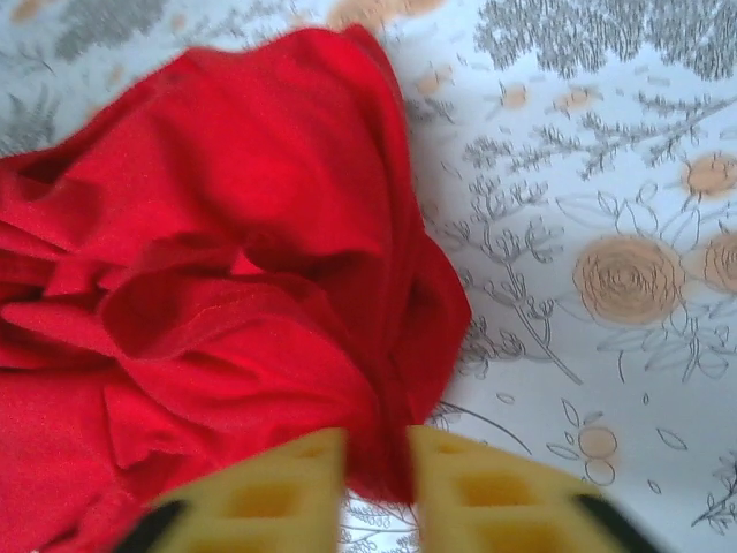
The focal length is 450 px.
Range to the spot at pixel <329, 288>? Report lengths in centimetres.
Answer:
about 14.9 centimeters
How far from the camera would you say the spot at pixel <471, 55> is? Report lengths in centimetres.
Answer:
about 24.1 centimeters
Let me know the depth of the spot at pixel <264, 63>. Report lengths in centimetres.
Answer:
about 19.0 centimeters
Need the farther of the spot at pixel <654, 271> and the spot at pixel <382, 251> from the camera.
Answer:
the spot at pixel <654, 271>
What is the depth value of the spot at pixel <240, 184>? Report lengths in centimetres.
Answer:
about 17.7 centimeters
Tell me the distance from the viewpoint to the spot at pixel <651, 477>. Report lengths in centimetres.
Answer:
about 15.6 centimeters
I'd like to know the distance between the spot at pixel <264, 63> and the spot at pixel <651, 477>. Report lengths in centimetres.
Answer:
about 21.9 centimeters
